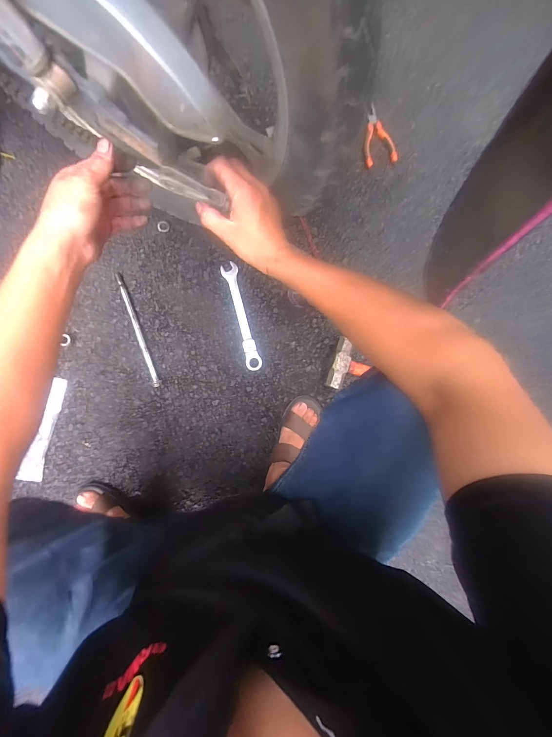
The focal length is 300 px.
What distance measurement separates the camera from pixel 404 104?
0.70 m

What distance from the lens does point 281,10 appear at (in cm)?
25.4

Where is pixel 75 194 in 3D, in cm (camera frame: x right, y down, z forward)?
(-20.3, -17.6, 30.8)

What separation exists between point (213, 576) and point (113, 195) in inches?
17.46

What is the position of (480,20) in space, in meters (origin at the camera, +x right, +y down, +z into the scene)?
(0.482, -0.818, 0.716)

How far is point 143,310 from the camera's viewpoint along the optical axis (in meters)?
0.67

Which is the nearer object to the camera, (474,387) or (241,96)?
(474,387)

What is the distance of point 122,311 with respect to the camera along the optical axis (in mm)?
660

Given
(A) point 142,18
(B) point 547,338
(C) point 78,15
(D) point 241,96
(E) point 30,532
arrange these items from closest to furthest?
(A) point 142,18
(C) point 78,15
(E) point 30,532
(D) point 241,96
(B) point 547,338

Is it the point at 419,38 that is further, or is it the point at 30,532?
the point at 419,38

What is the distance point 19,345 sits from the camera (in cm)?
27.1

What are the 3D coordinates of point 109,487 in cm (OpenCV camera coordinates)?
(-36.3, 26.0, 66.5)

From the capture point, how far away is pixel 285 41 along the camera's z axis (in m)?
0.28

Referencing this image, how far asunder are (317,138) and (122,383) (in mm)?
586

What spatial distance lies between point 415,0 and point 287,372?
922mm

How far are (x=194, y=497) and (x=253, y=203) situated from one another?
0.61 m

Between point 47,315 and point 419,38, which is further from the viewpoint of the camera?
point 419,38

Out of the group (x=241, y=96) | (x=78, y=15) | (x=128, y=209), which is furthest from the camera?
(x=241, y=96)

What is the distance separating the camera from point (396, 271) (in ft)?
2.37

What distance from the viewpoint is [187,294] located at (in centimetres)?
67.5

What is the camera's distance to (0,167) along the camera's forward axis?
0.62 meters

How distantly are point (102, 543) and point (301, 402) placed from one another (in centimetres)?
42.6

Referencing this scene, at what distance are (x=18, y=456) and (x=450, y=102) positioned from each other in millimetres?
1036
